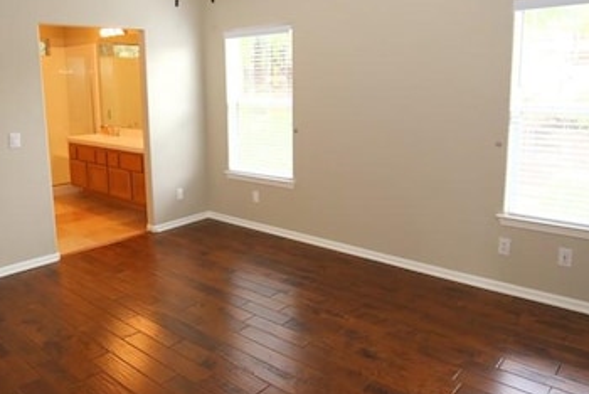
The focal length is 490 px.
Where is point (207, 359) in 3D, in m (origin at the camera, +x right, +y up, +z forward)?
(-0.51, -0.93, 2.88)

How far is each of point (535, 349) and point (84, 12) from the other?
432 centimetres

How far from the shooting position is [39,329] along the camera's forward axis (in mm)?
3203

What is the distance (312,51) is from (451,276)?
7.44 ft

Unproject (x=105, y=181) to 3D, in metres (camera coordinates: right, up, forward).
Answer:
(-2.48, 0.22, 6.24)

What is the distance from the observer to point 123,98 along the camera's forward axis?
6.64 meters

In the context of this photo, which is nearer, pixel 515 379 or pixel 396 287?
pixel 515 379

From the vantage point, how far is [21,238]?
13.6 feet

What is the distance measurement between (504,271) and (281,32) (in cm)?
284

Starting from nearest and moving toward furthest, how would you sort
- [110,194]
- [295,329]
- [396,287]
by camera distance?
[295,329] < [396,287] < [110,194]

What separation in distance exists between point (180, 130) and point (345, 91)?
1.99 metres

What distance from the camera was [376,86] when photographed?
4.06m

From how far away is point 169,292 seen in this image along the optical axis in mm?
3761

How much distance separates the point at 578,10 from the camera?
312 centimetres

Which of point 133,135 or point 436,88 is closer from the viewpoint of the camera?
point 436,88

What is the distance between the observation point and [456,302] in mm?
3598

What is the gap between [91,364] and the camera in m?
2.81

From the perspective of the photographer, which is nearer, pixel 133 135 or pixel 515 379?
pixel 515 379

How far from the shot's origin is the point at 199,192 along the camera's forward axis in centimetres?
563

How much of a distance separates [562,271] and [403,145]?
56.0 inches

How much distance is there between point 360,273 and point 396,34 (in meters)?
1.96

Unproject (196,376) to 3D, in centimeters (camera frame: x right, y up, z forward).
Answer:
(-54, -96, 272)

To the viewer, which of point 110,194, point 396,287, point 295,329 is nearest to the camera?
point 295,329
